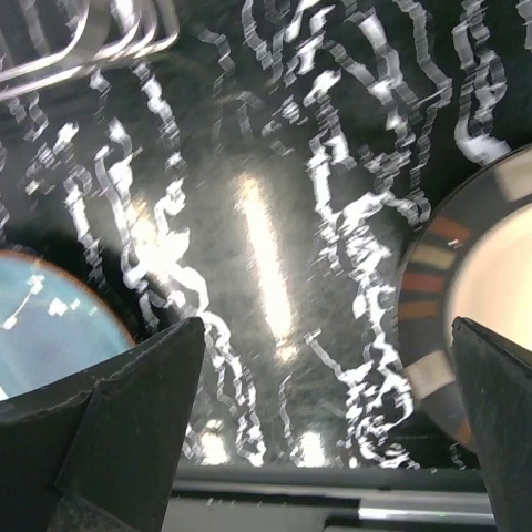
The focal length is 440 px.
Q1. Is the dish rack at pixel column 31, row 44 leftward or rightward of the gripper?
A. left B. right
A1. A. left

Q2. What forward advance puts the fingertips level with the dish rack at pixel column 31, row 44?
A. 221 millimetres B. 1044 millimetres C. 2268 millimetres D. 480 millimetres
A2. A. 221 millimetres

